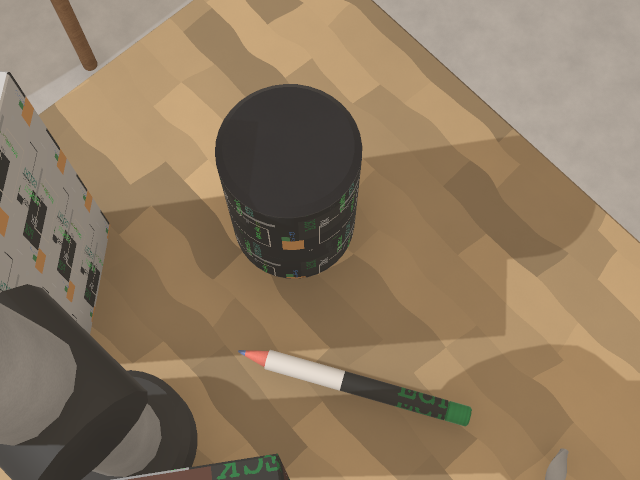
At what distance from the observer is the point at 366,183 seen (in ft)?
1.754

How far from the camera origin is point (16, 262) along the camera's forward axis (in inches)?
14.91

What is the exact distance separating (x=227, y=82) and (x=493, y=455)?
0.287m

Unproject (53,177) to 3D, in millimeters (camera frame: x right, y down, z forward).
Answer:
(-131, -31, 416)

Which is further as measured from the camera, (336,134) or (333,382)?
(333,382)

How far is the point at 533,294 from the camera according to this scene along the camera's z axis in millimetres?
510

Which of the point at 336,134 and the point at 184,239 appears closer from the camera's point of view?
the point at 336,134

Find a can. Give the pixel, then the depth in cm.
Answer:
[290, 178], 41.6 cm

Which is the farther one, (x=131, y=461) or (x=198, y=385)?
(x=198, y=385)

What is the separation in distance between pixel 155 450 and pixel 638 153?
4.439ft

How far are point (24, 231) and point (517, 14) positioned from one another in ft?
4.814

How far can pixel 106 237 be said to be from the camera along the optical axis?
51.8 cm

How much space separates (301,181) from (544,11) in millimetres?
1413

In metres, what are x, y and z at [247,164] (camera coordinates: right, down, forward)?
(-0.036, -0.037, 0.418)

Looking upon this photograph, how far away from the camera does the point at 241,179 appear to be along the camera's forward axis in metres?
0.415

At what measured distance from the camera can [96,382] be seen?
0.971 ft

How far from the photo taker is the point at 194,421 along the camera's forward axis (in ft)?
1.568

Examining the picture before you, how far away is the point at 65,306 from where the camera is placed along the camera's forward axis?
0.452 meters
